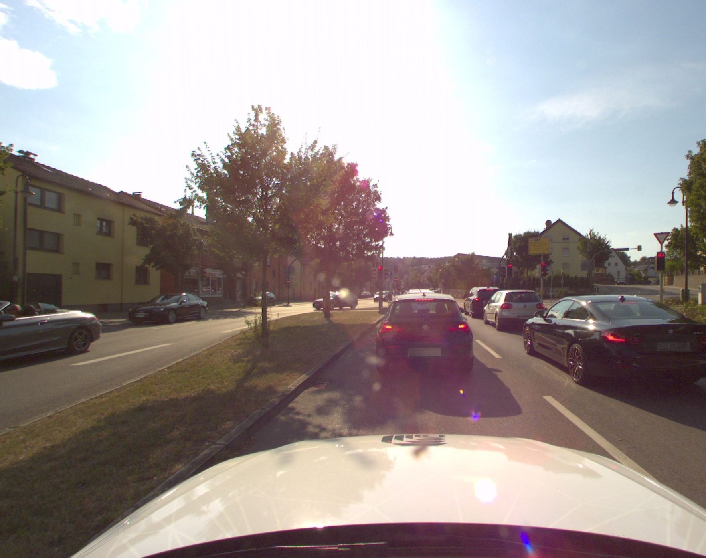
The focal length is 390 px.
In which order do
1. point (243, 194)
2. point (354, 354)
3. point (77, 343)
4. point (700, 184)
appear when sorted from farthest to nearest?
point (700, 184) > point (77, 343) > point (354, 354) > point (243, 194)

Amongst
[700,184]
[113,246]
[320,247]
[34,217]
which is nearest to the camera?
[700,184]

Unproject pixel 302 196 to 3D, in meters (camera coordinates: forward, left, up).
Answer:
(9.36, 1.09, 1.90)

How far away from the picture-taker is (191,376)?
264 inches

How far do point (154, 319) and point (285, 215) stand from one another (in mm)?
14248

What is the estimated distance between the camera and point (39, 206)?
22770 mm

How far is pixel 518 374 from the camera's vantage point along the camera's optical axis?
21.1 feet

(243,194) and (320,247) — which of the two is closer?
(243,194)

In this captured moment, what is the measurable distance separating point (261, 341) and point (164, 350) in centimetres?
237

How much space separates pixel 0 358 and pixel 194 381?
209 inches

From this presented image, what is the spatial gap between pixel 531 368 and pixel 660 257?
20930 millimetres

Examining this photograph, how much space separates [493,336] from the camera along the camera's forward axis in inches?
459

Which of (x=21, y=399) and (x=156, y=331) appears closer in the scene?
(x=21, y=399)

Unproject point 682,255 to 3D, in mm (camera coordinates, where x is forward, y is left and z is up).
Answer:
(23038, -21959, 1593)

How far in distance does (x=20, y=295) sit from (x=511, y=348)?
77.2ft

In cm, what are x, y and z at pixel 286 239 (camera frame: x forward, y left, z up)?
(915, 143, 87)

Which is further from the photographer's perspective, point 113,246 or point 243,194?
point 113,246

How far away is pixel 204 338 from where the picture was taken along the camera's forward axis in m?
13.4

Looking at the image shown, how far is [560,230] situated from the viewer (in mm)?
65579

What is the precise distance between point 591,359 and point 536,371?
1.49m

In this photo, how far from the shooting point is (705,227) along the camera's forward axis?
13004 mm

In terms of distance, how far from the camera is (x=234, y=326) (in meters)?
17.4

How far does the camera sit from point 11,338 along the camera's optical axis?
356 inches
